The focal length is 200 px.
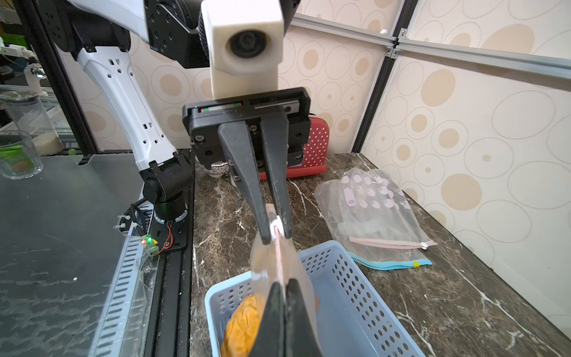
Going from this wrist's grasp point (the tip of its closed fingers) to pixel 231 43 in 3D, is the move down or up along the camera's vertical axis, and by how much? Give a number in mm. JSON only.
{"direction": "up", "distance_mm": 110}

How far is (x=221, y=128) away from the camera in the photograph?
14.3cm

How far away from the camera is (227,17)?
0.084m

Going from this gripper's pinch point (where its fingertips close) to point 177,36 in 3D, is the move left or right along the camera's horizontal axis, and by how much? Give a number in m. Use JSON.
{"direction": "left", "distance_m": 0.111}

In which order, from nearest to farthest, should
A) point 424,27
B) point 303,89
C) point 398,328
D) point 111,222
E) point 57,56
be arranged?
point 303,89, point 398,328, point 111,222, point 57,56, point 424,27

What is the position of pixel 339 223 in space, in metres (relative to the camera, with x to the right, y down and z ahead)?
(0.139, 0.109, 0.506)

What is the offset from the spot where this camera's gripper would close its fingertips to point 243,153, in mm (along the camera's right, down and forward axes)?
(-29, -66, 44)

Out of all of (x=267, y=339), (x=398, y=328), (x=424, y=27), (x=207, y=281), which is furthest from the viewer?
(x=424, y=27)

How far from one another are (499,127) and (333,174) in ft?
1.485

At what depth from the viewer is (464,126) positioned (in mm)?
583

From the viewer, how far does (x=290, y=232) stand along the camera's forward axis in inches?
5.13

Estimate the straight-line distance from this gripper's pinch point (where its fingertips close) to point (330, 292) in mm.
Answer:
359

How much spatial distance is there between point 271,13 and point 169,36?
0.599ft

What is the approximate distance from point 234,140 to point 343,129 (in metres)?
0.848

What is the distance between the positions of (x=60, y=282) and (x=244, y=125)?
453 millimetres

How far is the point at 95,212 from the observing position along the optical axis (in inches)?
18.09

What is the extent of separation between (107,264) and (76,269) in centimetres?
4.6

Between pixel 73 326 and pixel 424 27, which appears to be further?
pixel 424 27

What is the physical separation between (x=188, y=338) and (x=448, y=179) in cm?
77.8

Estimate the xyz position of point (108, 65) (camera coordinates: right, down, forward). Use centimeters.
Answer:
(-28.6, -16.9, 32.3)

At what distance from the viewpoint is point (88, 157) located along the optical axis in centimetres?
60.0

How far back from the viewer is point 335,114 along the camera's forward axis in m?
0.851

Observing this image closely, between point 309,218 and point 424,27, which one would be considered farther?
point 424,27

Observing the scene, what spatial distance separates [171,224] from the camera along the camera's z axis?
1.485 ft

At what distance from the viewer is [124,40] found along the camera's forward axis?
0.339 m

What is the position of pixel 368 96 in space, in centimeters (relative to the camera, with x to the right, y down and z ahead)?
(35.9, -32.5, 86.0)
